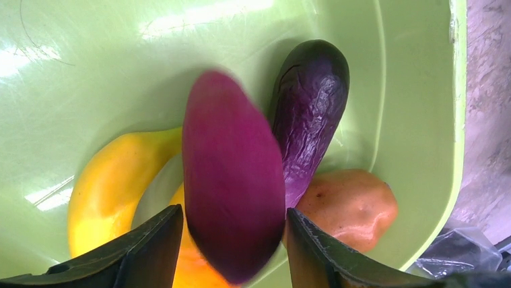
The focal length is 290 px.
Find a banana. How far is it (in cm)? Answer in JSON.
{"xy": [120, 171], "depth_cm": 15.0}
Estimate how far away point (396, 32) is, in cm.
16.1
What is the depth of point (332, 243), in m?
0.095
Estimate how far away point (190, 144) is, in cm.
13.4
